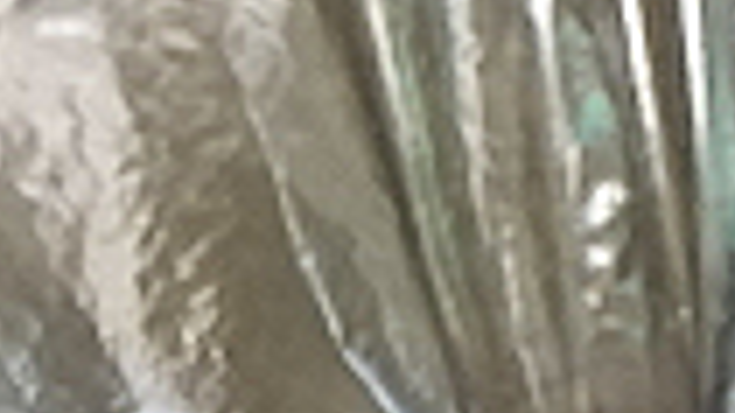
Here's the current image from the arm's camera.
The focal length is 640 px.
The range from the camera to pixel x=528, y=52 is 12.0 cm.
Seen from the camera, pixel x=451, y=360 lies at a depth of 12.2 cm.
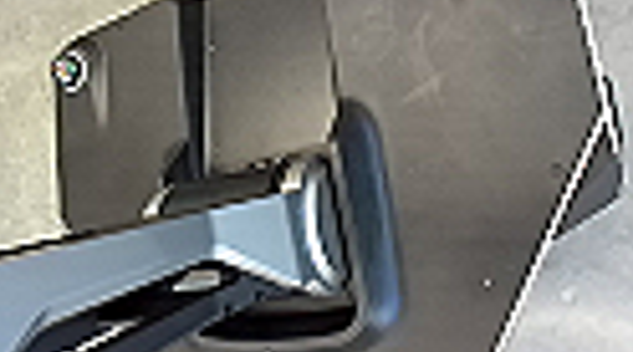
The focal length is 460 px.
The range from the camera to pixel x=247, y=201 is 33.8 cm.
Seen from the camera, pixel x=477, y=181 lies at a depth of 38.2 cm.
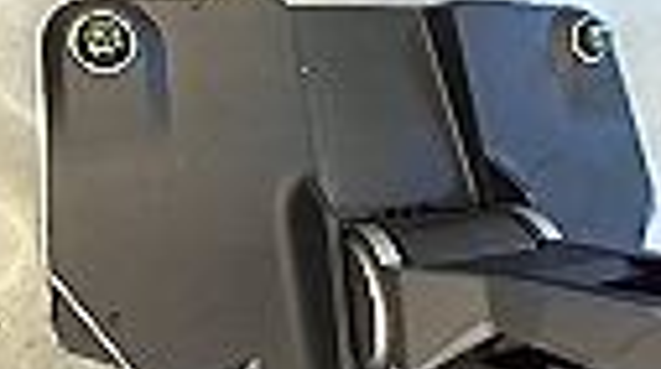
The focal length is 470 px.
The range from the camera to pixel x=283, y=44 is 46.4 cm.
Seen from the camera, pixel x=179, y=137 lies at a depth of 42.0 cm.
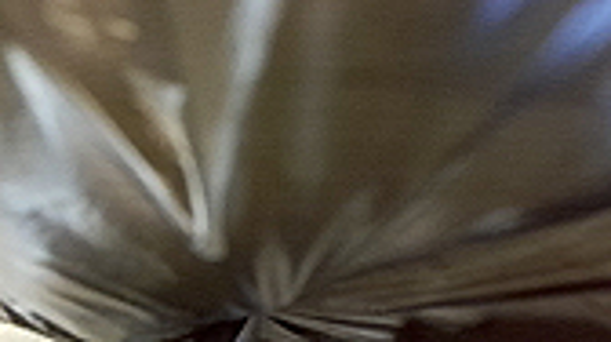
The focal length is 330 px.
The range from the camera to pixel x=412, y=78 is 7.5 cm.
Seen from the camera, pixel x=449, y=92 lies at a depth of 7.5 cm.
